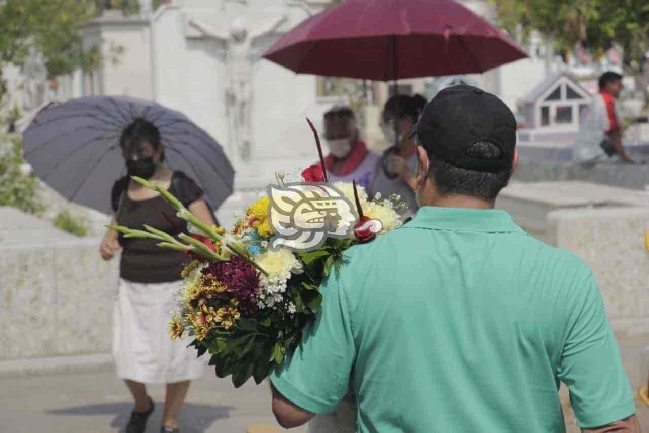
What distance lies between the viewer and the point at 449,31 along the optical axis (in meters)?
10.3

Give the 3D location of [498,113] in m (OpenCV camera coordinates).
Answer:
(0.37, -0.22, 4.02)

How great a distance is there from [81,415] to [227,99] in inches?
456

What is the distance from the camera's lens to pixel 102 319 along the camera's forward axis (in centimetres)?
1242

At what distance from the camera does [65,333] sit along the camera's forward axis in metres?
12.3

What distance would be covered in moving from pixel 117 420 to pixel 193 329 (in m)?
6.34

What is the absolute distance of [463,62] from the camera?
460 inches

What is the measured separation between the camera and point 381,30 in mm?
10233

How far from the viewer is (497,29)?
1124 centimetres

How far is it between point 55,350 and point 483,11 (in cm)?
5997

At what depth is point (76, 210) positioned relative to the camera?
2145 centimetres

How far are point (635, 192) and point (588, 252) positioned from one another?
307 inches

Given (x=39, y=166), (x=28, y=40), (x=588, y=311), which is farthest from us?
(x=28, y=40)

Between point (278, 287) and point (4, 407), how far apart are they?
723 centimetres

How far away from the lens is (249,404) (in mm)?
11047

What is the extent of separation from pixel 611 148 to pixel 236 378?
857 inches

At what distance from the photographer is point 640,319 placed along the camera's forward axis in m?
13.5

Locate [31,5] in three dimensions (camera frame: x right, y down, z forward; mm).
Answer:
(-3861, -2770, 25166)

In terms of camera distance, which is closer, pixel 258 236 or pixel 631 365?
pixel 258 236

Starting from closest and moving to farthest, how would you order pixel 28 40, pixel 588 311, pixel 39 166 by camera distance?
pixel 588 311 → pixel 39 166 → pixel 28 40

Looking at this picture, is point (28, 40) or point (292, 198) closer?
point (292, 198)

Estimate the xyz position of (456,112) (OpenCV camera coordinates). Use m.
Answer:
(0.28, -0.22, 4.00)
